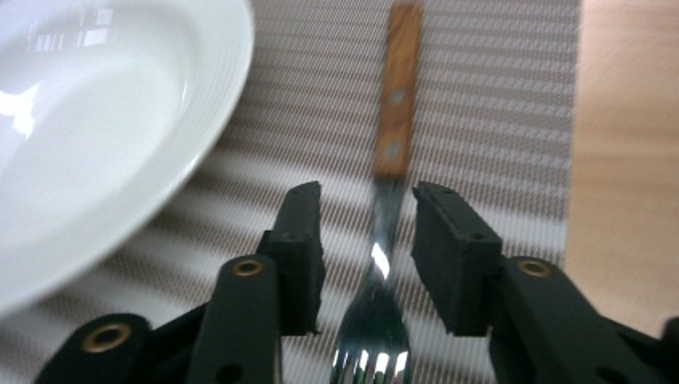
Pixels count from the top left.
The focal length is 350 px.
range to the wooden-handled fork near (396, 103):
5.9 inches
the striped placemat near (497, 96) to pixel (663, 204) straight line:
2.8 inches
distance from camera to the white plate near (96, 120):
7.3 inches
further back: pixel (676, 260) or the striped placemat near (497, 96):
the striped placemat near (497, 96)
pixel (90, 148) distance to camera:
6.9 inches
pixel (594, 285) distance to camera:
4.3 inches
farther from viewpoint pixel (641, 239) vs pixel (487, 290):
pixel (641, 239)
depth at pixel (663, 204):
4.6 inches
